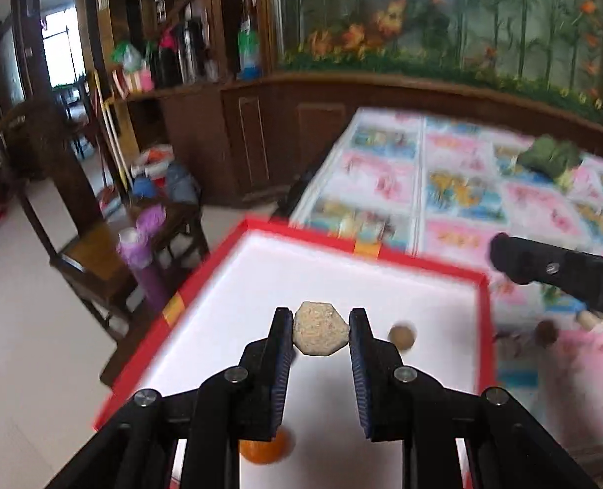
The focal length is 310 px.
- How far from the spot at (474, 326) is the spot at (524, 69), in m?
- I'd say 1.421 m.
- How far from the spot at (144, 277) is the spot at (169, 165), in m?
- I'd say 1.224 m.
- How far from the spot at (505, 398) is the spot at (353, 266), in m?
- I'd say 0.250 m.
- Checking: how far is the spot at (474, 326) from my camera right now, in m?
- Roughly 0.243 m from the viewpoint.
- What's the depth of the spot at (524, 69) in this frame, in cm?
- Its depth is about 94.9 cm.
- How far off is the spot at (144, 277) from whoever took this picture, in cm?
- I'd say 53.0 cm.
